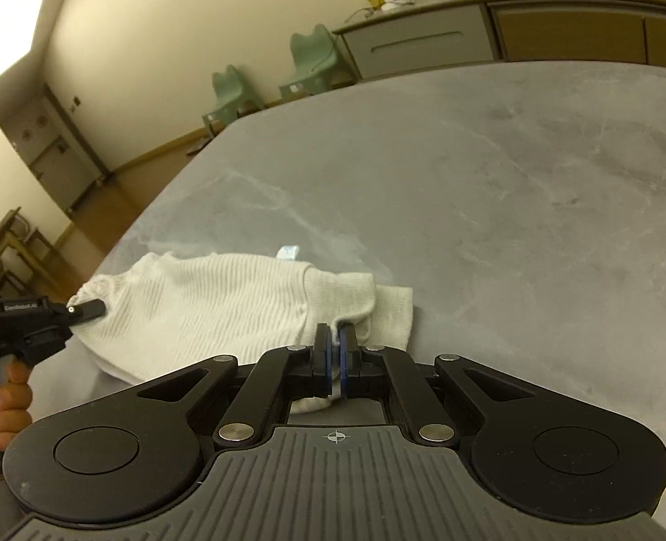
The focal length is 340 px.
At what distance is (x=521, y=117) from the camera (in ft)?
0.721

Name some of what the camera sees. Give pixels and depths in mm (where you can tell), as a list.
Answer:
- white ribbed garment [224, 307]
- grey table [492, 189]: 184 mm

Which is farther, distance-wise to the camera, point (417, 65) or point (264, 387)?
point (417, 65)

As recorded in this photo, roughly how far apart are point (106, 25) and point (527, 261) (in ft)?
11.757

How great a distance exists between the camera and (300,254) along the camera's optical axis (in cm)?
21.9

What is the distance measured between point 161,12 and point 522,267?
2835 millimetres

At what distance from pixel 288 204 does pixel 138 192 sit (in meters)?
2.937

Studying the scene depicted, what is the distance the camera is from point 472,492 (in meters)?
0.042

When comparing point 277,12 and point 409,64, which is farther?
point 277,12

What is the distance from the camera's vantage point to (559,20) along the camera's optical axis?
0.710 metres

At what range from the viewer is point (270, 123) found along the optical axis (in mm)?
453

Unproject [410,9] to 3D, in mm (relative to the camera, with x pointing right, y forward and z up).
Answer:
(290, 991, 994)

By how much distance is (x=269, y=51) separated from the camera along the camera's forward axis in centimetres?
176.4

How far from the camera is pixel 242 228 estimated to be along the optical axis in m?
0.276

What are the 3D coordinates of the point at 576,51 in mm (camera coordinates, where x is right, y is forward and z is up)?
(843, 764, 757)

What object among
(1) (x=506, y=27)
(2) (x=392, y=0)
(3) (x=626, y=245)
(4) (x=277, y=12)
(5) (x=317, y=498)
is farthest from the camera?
(4) (x=277, y=12)

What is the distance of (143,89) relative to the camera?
8.097 ft

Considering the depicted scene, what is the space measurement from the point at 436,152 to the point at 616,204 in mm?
136
